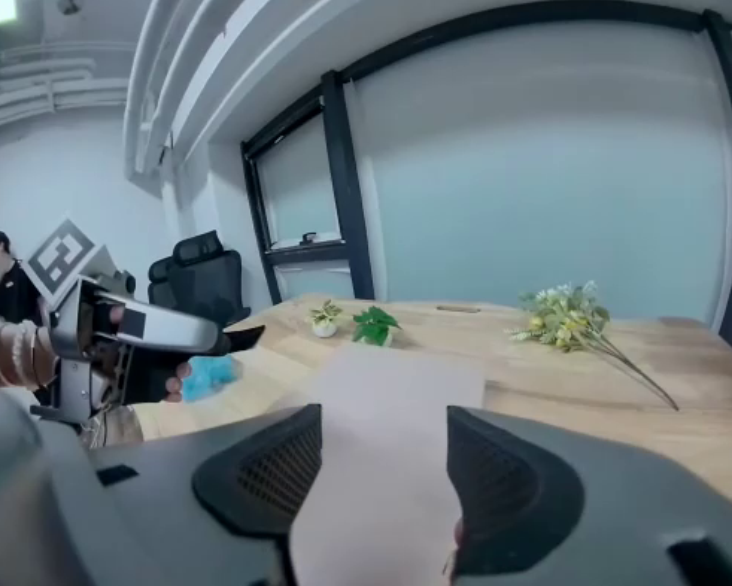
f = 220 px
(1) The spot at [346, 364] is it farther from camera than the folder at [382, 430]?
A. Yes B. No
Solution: A. Yes
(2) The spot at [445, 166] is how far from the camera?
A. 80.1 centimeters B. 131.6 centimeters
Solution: A. 80.1 centimeters
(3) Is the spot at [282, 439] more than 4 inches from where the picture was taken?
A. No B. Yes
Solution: A. No
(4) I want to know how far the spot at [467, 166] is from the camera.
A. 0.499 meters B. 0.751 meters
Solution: B. 0.751 meters
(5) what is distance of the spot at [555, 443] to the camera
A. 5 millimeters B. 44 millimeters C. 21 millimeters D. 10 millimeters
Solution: B. 44 millimeters
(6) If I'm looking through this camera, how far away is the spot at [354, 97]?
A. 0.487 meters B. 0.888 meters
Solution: B. 0.888 meters
